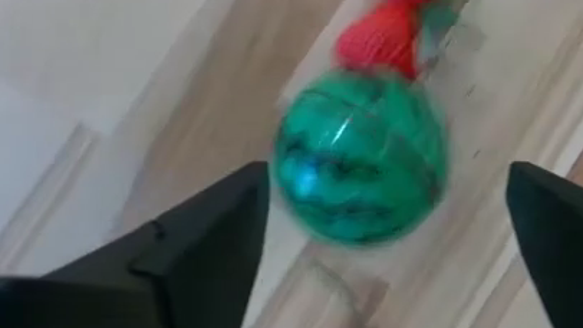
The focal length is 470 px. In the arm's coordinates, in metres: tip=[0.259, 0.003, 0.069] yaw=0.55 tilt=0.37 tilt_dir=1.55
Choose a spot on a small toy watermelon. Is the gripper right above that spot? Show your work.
Small toy watermelon: at (361, 156)
Where the gripper would land: (371, 165)
Error right in the picture ≈ -0.003 m
Error up in the picture ≈ 0.003 m
Picture right, in the arm's axes = (cos(yaw), sin(yaw)) = (cos(0.55), sin(0.55)) = (0.853, 0.523)
Picture up, in the arm's axes = (-sin(yaw), cos(yaw)) = (-0.523, 0.853)
Move = error right · picture right + error up · picture up = -0.003 · (0.853, 0.523) + 0.003 · (-0.523, 0.853) = (-0.004, 0.001) m
Target = tip + move = (0.259, 0.003) + (-0.004, 0.001) = (0.255, 0.004) m
Distance to move = √((-0.004)² + 0.001²) = 0.004 m
Lined up (within 0.02 m)? 0.004 < 0.02, so yes
